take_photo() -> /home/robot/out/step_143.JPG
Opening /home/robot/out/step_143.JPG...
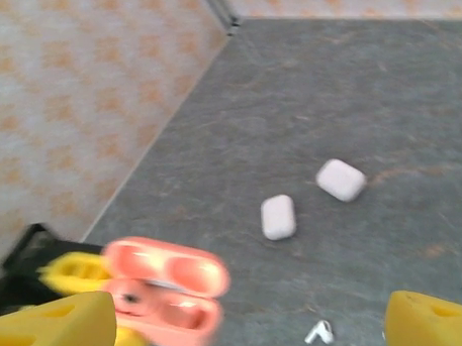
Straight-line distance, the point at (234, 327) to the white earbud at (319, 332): 11.4 cm.
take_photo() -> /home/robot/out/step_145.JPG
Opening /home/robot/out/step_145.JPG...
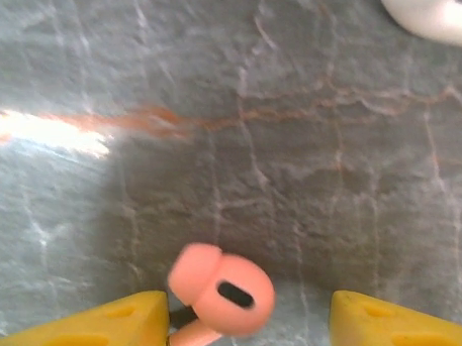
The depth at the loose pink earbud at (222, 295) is 8.1 cm.
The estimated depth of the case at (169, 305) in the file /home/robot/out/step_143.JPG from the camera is 19.7 cm.
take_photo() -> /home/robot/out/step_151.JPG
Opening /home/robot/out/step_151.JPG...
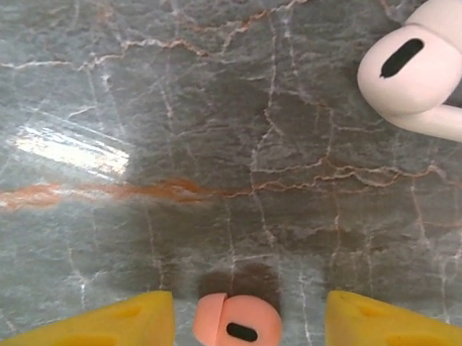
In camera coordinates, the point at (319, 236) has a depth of 9.0 cm.
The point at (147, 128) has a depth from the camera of 8.3 cm.
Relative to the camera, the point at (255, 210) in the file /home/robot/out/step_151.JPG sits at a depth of 8.9 cm.
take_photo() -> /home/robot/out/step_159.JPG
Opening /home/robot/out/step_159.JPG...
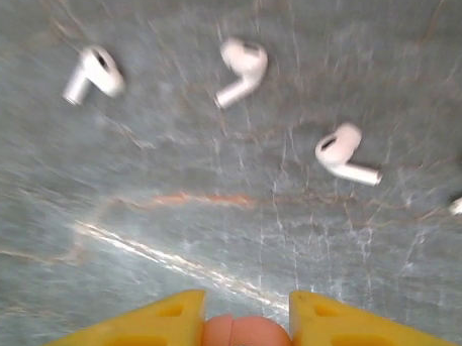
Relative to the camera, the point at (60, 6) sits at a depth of 20.4 cm.
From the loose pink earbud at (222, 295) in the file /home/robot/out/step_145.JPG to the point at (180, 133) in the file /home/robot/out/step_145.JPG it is 3.4 cm.
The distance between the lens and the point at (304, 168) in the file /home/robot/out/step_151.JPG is 8.3 cm.
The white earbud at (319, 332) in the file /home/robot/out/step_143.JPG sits 42.1 cm from the camera.
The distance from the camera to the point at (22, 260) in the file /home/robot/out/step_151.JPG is 10.1 cm.
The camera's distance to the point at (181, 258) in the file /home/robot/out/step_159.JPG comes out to 20.9 cm.
